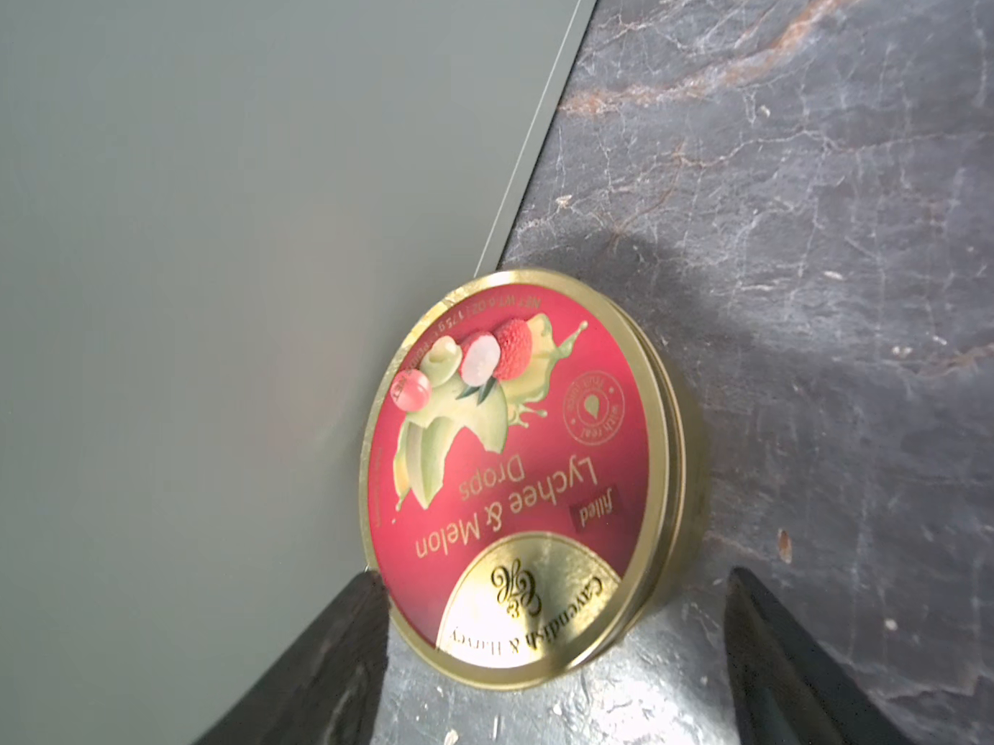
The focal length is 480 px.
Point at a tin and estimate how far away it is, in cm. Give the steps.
Location: (517, 456)
Opposite edges: (445, 296), (599, 653)
Apparent span = sqrt((599 - 445)^2 + (653 - 296)^2) = 389 px
True span ≈ 9.7 cm
Distance from the camera = focal length * true span / apparent span = 480 * 9.7 / 389 = 12.0 cm
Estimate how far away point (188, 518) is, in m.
0.13
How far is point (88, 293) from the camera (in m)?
0.10
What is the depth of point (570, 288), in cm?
12.7
